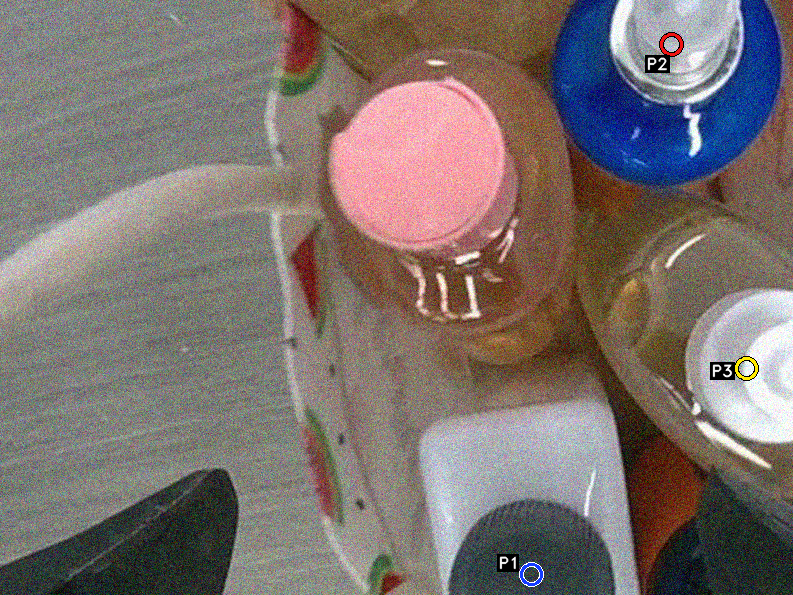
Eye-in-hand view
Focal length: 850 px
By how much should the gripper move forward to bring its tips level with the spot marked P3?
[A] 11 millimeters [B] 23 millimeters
[B] 23 millimeters
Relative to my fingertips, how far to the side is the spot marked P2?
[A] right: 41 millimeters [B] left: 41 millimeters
[A] right: 41 millimeters
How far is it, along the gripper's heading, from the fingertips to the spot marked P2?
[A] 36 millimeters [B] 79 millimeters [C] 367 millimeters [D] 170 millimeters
[B] 79 millimeters
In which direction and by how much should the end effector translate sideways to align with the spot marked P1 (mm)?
Right: 14 millimeters.
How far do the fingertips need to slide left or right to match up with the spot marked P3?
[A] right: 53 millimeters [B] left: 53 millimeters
[A] right: 53 millimeters
